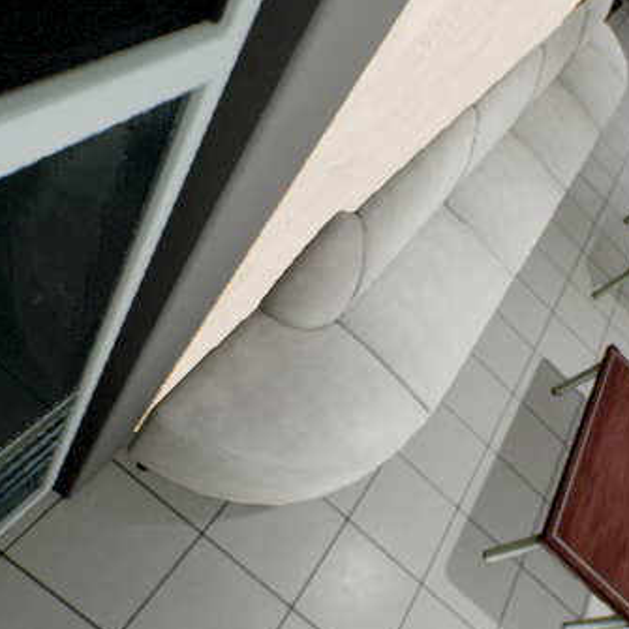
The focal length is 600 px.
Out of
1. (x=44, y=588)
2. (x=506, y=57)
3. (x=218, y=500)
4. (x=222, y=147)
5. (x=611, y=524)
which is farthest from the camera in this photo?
(x=506, y=57)

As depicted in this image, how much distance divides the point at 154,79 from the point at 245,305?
177cm

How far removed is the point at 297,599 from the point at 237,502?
499 mm

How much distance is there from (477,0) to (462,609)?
261cm

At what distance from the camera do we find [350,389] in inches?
94.1

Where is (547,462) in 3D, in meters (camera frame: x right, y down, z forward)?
(1.50, 0.95, 3.62)

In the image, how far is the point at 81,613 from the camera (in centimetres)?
216

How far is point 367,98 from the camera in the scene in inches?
55.6

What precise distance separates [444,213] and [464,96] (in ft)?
2.23

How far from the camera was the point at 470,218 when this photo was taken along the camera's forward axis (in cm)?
342

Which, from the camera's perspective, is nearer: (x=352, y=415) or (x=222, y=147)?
(x=222, y=147)

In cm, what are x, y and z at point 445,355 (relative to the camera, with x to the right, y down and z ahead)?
(63, 20, 278)

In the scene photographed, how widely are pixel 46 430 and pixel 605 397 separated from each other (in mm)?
2956

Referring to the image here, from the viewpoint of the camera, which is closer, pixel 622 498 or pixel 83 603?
pixel 83 603

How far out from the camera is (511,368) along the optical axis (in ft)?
12.8

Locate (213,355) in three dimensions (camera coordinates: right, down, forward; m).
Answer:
(-0.35, 0.16, 2.23)

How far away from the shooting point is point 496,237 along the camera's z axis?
346 centimetres

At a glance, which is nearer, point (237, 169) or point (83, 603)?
point (237, 169)

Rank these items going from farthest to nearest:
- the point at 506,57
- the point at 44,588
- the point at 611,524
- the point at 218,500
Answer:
the point at 506,57 > the point at 611,524 > the point at 218,500 > the point at 44,588

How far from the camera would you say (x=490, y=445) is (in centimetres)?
347

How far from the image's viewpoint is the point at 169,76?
29.0 inches

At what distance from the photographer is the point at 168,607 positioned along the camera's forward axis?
229 centimetres

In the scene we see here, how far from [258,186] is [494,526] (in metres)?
2.76
